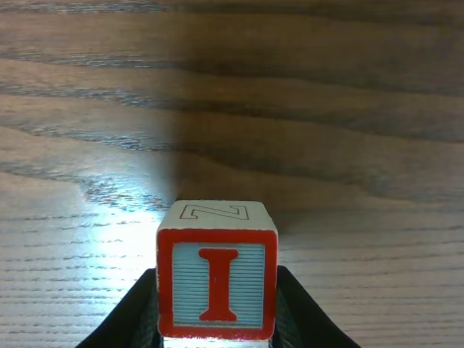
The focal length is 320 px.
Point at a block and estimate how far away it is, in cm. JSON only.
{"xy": [217, 235], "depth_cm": 7.7}
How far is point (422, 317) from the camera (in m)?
0.118
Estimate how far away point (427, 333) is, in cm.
11.9
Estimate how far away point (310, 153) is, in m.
0.101
